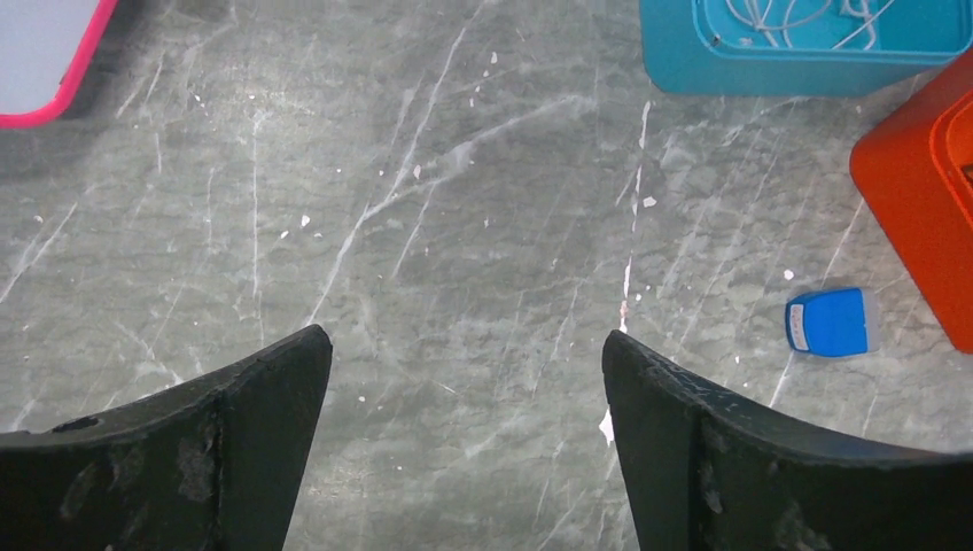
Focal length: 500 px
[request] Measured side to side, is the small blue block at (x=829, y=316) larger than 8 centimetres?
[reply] no
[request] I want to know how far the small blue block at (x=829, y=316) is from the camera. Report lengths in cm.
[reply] roughly 31.2 centimetres
